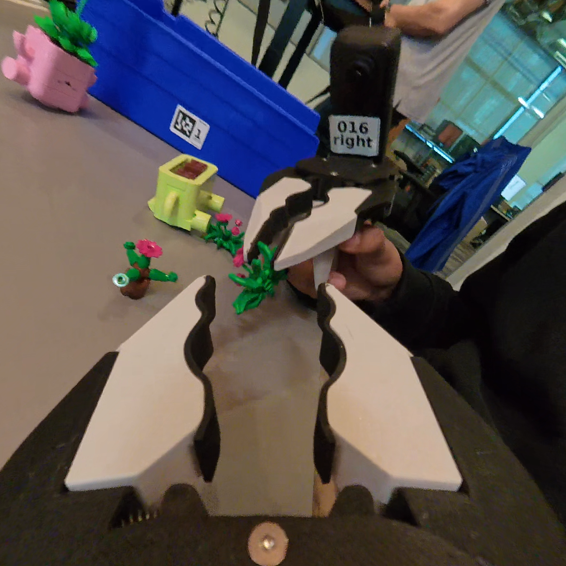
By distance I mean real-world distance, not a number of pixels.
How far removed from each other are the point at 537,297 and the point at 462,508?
25.1 cm

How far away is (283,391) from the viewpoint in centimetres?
22.5

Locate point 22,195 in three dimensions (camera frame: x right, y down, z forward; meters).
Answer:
(-0.174, -0.056, 0.225)

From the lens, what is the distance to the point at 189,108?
396 millimetres

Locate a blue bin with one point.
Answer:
[176, 78]

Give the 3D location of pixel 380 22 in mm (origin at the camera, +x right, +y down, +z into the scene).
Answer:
(360, -970, 1397)

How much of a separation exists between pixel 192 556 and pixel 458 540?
0.138 feet

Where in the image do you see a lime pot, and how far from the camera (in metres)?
(182, 195), 0.279 metres

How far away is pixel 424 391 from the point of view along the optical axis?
0.263ft

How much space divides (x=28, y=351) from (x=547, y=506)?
0.193 meters

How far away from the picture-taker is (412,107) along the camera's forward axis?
1690 mm

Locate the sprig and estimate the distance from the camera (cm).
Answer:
(256, 282), 17.8 cm

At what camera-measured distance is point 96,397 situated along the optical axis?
0.247 feet

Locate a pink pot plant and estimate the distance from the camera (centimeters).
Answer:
(50,70), 30.3 centimeters

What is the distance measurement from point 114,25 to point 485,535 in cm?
47.4

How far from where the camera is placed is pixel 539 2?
15.612 feet

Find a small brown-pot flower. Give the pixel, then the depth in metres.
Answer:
[141,269], 0.203 metres

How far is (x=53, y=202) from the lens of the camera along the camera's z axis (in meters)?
0.238

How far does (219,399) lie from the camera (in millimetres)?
192
